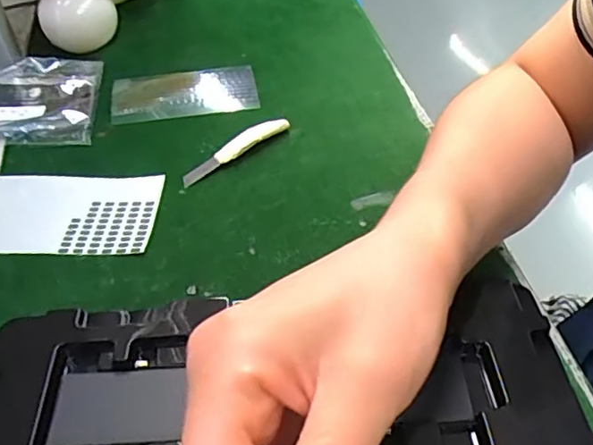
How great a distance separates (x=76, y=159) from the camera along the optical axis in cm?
39.0

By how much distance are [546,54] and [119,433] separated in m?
0.314

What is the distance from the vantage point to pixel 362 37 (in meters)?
0.503

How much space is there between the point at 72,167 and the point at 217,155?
0.096 m

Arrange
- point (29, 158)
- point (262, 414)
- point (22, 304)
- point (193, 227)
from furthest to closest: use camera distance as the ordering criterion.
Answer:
point (29, 158) → point (193, 227) → point (22, 304) → point (262, 414)

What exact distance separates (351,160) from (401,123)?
5.5 cm

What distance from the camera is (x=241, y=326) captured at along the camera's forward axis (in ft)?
0.522

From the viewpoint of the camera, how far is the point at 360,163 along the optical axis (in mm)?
385

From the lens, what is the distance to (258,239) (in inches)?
13.42

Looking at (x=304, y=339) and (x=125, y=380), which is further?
(x=125, y=380)

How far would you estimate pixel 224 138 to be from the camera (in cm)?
40.2

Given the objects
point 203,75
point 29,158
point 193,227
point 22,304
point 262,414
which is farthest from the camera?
point 203,75

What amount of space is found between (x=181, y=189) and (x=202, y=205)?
2.0 centimetres

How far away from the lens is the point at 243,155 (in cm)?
38.8

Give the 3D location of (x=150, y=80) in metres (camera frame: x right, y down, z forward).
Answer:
(-0.115, -0.112, 0.460)

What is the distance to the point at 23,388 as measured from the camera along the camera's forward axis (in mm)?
268

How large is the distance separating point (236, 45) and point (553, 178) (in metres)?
0.286

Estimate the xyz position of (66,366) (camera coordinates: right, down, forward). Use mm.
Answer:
(-109, 68, 276)

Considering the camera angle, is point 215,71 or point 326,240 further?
point 215,71

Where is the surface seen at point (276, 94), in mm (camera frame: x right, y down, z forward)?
(-15, -98, 442)

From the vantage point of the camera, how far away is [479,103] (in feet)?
1.106

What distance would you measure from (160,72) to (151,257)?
0.646ft

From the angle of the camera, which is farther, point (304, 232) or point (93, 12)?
point (93, 12)
